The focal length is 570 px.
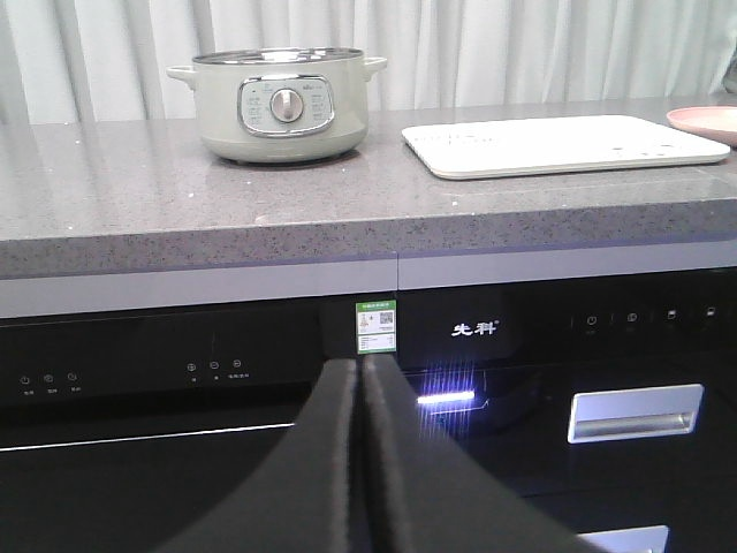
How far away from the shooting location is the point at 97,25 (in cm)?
105.0

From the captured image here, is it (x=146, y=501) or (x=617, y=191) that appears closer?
(x=617, y=191)

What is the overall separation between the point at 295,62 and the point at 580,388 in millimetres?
507

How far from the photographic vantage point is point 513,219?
0.558 meters

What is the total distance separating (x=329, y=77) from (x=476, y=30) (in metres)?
0.508

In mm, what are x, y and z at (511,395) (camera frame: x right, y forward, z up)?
(176, 645, -162)

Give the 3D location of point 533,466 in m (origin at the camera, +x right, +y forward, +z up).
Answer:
(0.216, 0.695, -0.258)

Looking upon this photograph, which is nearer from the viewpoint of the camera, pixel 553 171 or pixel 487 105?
pixel 553 171

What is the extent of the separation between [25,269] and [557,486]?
2.127 feet

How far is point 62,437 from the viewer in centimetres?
62.1

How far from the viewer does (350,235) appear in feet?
1.819

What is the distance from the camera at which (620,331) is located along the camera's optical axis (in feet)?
2.085

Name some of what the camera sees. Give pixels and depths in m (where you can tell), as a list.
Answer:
- electric pot (282, 106): 0.691 m
- tray (564, 143)

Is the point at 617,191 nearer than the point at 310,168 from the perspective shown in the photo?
Yes

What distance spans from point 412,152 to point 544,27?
0.519 m

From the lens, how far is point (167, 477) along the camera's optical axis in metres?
0.662

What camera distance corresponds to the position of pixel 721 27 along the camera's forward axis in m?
1.145

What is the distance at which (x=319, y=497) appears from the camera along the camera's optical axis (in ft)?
0.229
